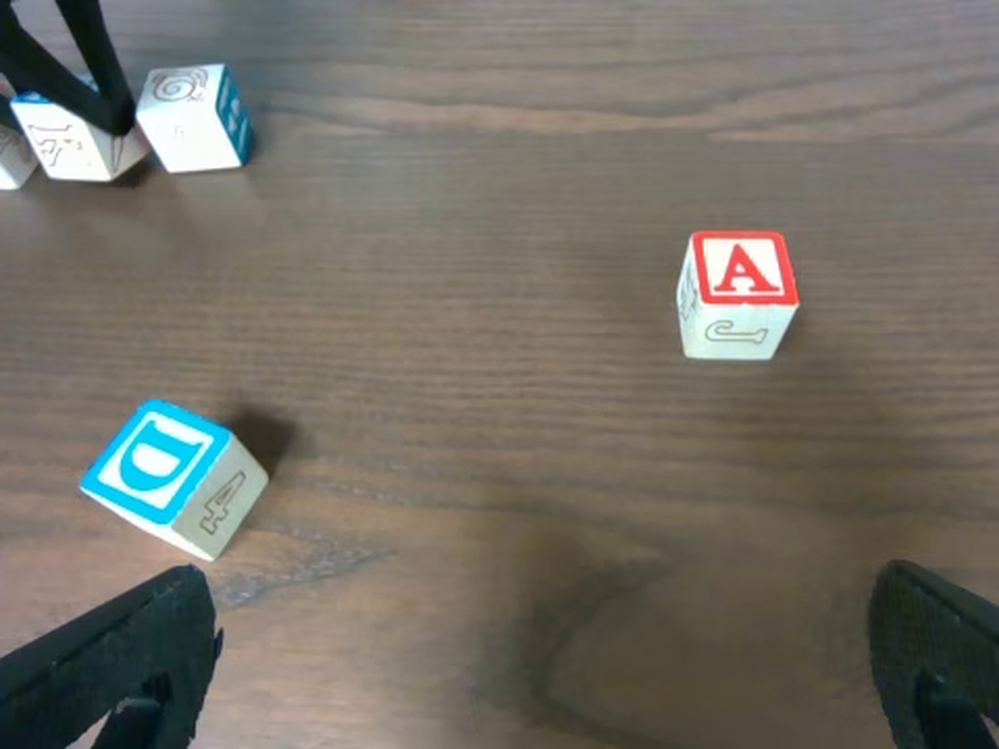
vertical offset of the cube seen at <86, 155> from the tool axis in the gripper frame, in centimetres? Up: 4.1 cm
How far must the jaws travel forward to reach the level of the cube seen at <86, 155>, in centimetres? ~19.2 cm
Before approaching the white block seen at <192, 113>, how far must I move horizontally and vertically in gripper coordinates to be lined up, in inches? Left: 5.1 in, up: 2.2 in
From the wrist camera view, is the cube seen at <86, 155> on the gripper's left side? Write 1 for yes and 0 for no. 1
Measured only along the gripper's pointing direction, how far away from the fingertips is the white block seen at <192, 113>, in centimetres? ~19.8 cm
